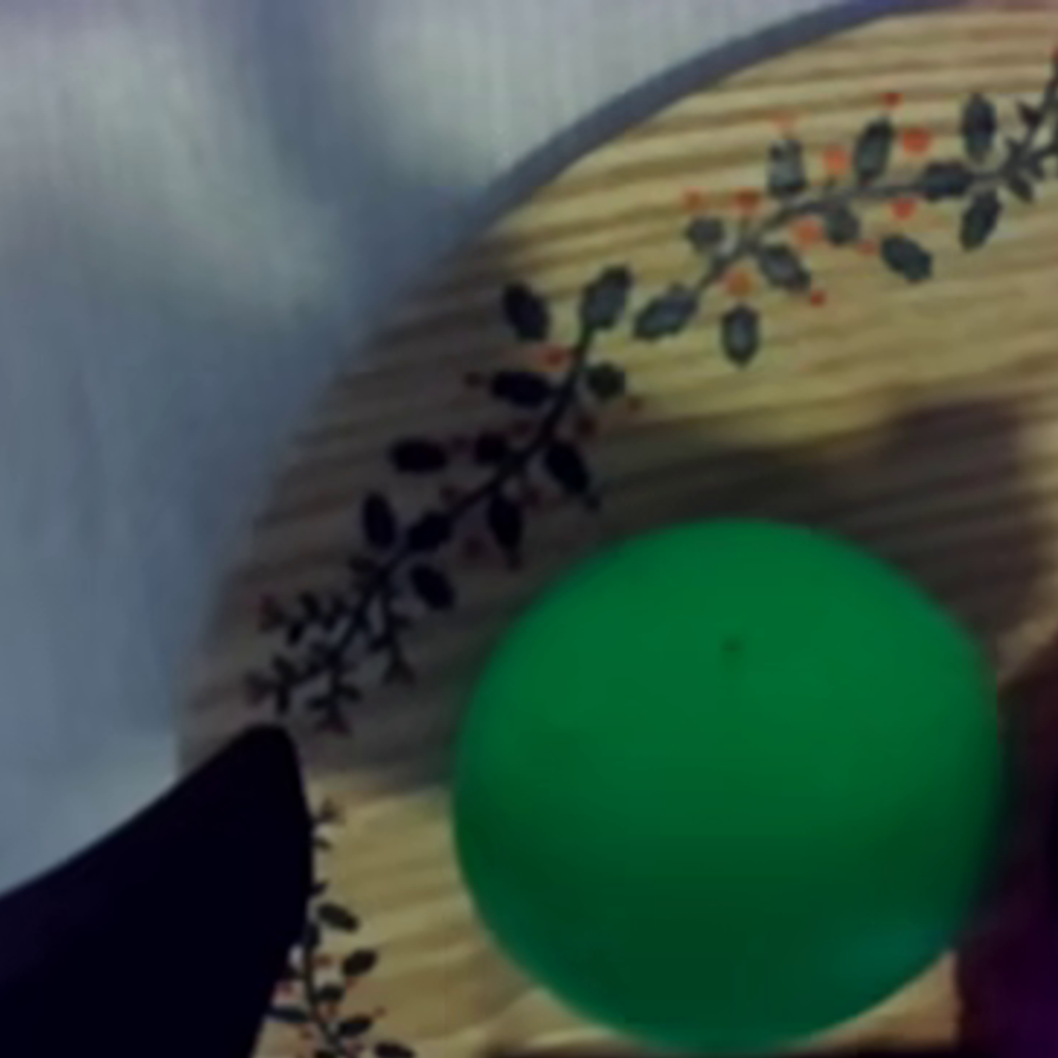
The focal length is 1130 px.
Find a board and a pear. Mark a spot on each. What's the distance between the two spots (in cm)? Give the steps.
Board: pixel (858, 379), depth ~ 15.4 cm
Pear: pixel (728, 777), depth ~ 12.7 cm
Gap in the image plane ~ 5.3 cm
Depth gap = 15.4 - 12.7 = 2.7 cm
Distance = sqrt(gap in the image plane**2 + depth gap**2) = sqrt(5.3**2 + 2.7**2) = 5.9 cm
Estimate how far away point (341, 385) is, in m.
0.147
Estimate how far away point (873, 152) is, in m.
0.138
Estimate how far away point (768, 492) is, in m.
0.160
